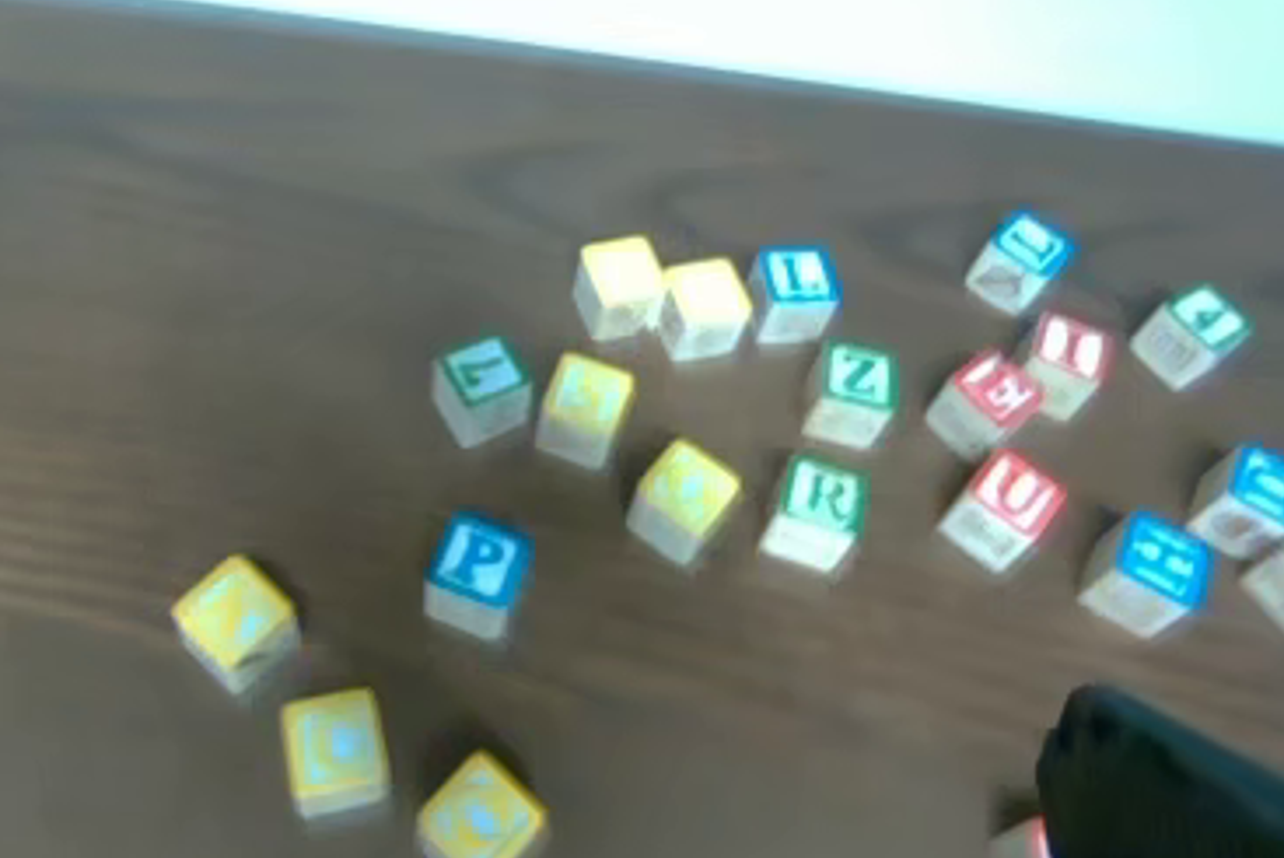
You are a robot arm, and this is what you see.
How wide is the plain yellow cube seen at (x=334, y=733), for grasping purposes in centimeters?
Close to 3.1cm.
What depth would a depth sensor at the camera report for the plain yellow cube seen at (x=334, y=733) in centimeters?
About 36.8cm.
